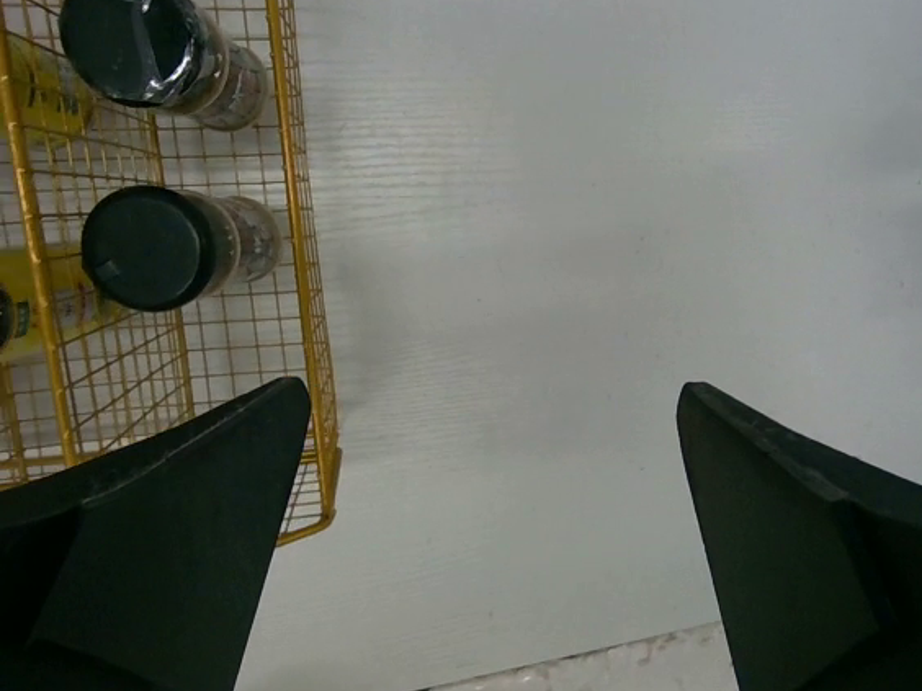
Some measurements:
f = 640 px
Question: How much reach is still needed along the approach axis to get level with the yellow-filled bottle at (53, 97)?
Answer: 13.7 centimeters from the fingertips.

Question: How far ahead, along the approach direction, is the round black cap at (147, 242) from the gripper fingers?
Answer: Estimated 6.2 centimeters.

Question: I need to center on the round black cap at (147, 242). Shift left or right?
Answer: Left, judging by the image.

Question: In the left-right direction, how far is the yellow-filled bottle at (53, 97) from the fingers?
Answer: Close to 17.4 centimeters to the left.

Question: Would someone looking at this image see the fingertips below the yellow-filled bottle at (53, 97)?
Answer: Yes.

